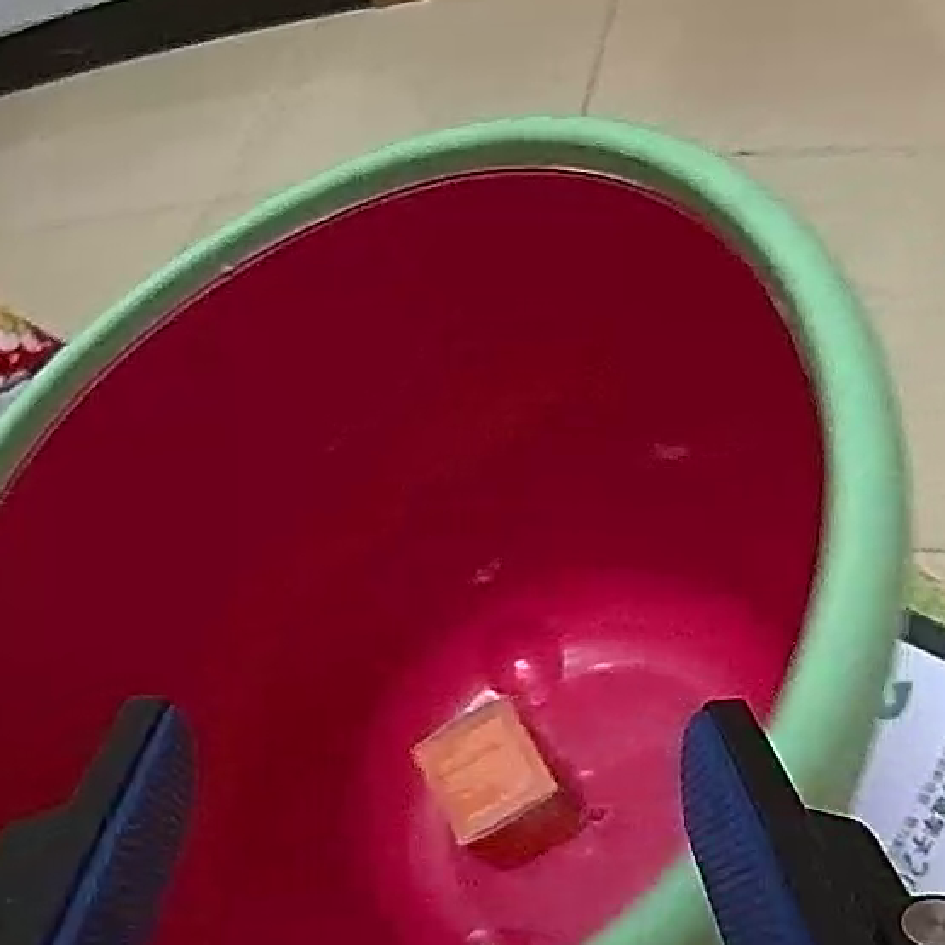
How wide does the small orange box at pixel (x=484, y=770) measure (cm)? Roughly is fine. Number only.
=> 4
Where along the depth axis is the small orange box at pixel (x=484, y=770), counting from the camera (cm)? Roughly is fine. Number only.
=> 39
